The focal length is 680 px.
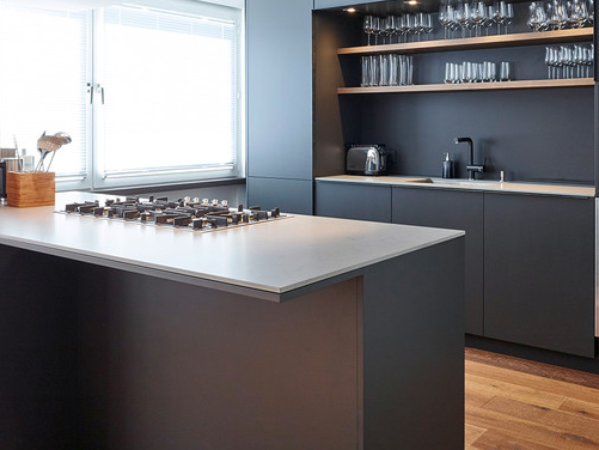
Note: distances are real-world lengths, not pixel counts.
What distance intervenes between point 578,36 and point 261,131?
2.20 meters

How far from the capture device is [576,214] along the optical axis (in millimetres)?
3554

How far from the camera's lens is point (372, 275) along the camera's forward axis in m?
1.77

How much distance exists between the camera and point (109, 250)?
189 centimetres

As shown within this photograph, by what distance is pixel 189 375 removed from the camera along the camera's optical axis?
7.27ft

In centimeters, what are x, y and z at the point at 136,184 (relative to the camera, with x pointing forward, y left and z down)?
(505, 121, -30)

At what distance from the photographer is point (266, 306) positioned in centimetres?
199

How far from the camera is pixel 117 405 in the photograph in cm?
245

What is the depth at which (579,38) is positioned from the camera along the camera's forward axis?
3837 millimetres

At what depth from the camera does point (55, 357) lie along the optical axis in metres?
2.49

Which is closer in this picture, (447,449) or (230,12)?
(447,449)

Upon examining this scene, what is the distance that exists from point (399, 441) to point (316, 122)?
2955mm

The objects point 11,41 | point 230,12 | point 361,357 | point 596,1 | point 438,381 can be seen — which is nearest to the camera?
point 361,357

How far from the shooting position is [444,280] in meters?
2.16

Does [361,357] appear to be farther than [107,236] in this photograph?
No

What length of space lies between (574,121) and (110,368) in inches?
119

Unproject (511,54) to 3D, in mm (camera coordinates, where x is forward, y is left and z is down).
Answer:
(4211, -1327, -1070)

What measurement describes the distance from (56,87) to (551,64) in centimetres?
314

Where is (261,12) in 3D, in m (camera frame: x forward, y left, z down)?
(4.81, 0.27, -1.52)

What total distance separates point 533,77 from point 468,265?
4.06 ft

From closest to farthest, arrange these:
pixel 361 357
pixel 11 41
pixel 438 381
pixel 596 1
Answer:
1. pixel 361 357
2. pixel 438 381
3. pixel 596 1
4. pixel 11 41

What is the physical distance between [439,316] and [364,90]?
8.98 ft
